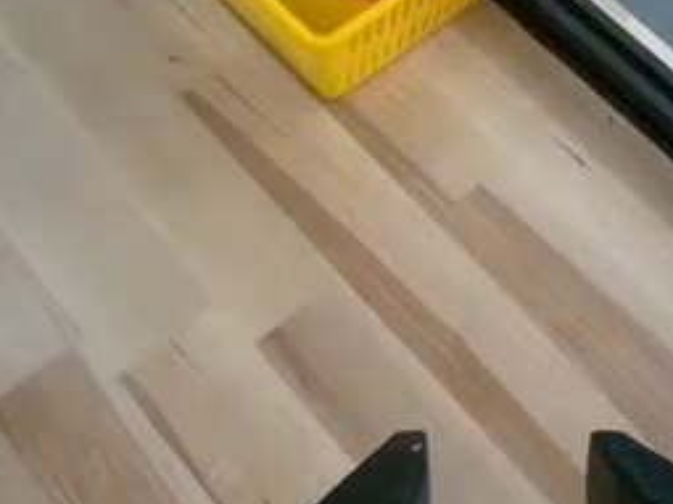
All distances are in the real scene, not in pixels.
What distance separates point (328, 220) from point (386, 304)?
0.04 m

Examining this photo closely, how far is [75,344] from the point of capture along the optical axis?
0.33 m

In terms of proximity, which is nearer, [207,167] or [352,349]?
[352,349]

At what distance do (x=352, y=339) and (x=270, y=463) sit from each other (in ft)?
0.18

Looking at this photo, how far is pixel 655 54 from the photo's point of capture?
0.36 meters

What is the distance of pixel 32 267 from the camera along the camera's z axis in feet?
1.15

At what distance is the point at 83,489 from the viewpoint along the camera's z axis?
30.9 centimetres

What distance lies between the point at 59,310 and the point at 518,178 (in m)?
0.19

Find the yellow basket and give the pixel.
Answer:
(368, 3)

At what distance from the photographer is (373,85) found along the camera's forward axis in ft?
1.24

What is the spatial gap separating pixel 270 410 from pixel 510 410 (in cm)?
8.9

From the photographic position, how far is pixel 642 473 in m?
0.09

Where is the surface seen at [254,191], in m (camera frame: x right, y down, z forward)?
(-0.032, -0.024, 0.358)

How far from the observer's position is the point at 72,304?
341 mm

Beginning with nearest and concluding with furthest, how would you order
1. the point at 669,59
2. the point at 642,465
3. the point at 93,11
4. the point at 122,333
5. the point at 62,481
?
1. the point at 642,465
2. the point at 62,481
3. the point at 122,333
4. the point at 669,59
5. the point at 93,11

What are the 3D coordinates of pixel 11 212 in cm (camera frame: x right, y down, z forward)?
(-12.9, -1.5, 36.1)

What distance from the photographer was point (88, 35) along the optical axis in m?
0.40

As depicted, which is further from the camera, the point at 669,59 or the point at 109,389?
the point at 669,59
